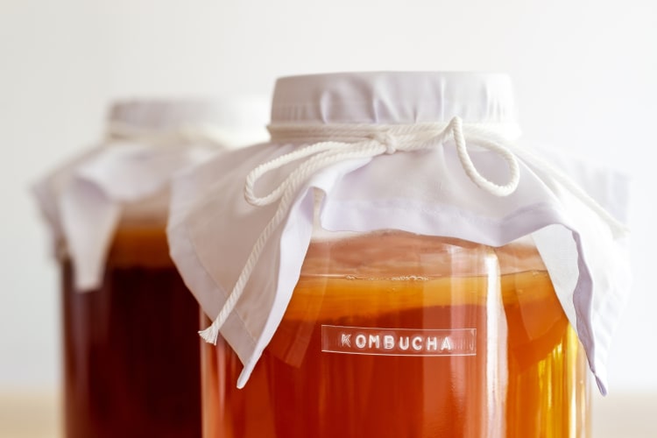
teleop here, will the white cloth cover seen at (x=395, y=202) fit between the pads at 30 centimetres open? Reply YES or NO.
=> YES
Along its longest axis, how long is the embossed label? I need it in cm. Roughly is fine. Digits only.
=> 5
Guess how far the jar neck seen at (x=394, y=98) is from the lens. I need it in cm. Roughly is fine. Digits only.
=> 56
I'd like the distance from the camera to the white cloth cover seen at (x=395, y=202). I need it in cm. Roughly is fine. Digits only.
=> 54
